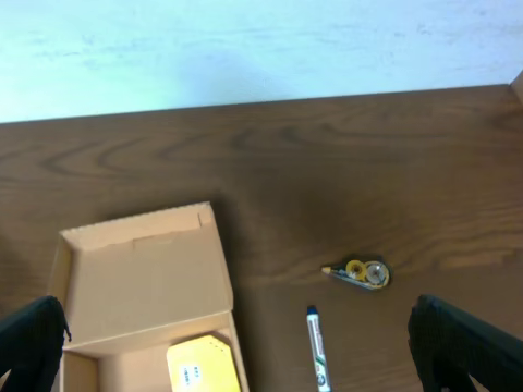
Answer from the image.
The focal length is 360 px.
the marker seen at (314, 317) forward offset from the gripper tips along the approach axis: 29 cm
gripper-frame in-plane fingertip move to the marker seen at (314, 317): 11 cm right and 28 cm down
